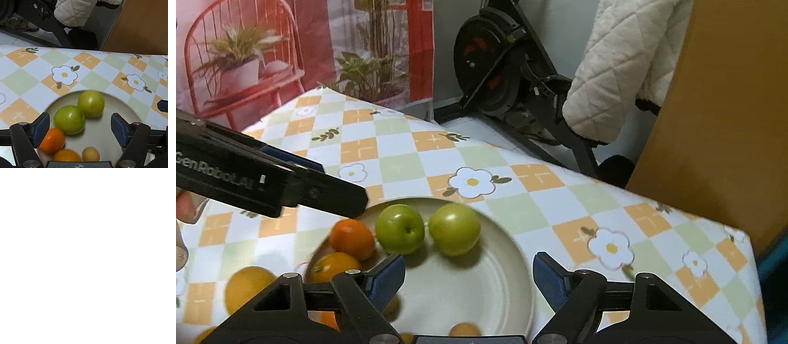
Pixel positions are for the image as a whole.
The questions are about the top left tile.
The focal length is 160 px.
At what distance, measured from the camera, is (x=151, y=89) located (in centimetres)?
40.2

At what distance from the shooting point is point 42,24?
993mm

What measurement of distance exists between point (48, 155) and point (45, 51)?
0.26m

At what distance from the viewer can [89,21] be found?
1164 mm

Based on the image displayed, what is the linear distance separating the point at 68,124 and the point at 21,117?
8.5 centimetres

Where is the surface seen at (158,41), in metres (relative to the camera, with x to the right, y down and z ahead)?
(0.289, -0.160, 0.568)

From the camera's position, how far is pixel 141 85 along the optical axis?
40.2cm

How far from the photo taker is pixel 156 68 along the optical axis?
47.7 centimetres

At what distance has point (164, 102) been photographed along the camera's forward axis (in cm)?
21.8

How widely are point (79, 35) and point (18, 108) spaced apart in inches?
39.44

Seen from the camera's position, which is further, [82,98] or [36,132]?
[82,98]

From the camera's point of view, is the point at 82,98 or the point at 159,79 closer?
the point at 82,98

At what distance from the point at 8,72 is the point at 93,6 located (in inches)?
20.41

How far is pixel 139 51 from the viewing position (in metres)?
0.62

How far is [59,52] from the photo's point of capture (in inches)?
15.57

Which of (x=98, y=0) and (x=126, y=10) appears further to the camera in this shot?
(x=98, y=0)

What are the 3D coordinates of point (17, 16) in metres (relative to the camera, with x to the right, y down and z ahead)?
(-0.529, -0.534, 1.140)
